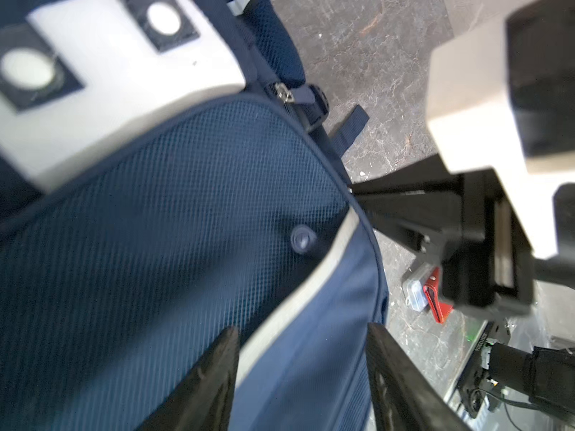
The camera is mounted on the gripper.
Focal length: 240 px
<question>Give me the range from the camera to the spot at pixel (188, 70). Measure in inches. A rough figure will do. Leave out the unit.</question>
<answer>5</answer>
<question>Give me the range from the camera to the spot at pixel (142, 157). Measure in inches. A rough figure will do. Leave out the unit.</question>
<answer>4</answer>
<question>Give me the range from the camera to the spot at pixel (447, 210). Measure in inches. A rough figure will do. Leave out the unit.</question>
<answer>4</answer>
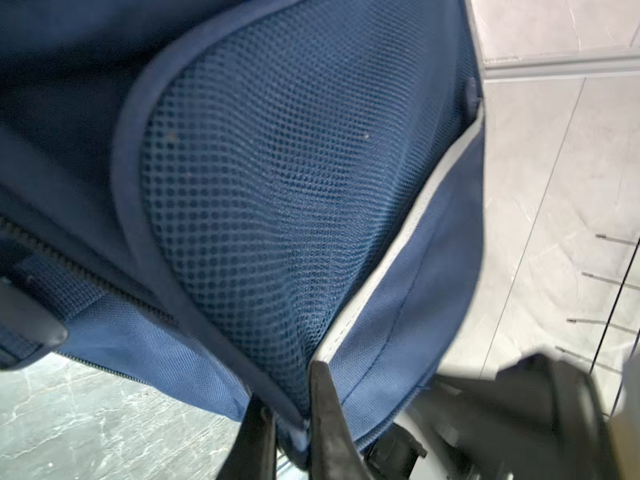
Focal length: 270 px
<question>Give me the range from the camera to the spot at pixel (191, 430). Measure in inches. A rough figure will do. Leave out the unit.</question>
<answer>10</answer>
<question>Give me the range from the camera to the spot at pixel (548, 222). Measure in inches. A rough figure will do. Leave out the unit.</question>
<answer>26</answer>
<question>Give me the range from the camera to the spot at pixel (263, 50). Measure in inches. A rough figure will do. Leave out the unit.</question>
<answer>2</answer>
